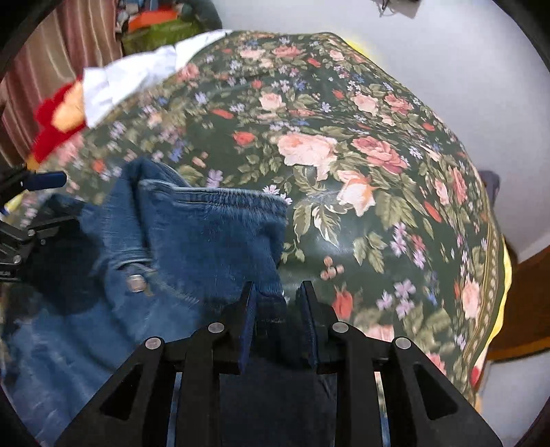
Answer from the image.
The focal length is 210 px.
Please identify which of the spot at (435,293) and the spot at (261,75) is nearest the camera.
the spot at (435,293)
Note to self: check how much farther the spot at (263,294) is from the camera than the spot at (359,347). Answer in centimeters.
6.2 cm
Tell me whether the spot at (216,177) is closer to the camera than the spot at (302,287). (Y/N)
N
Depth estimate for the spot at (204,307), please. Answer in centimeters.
13.7 cm
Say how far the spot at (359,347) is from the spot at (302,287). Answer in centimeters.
4.8 cm
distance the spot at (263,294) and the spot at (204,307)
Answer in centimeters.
4.8 cm
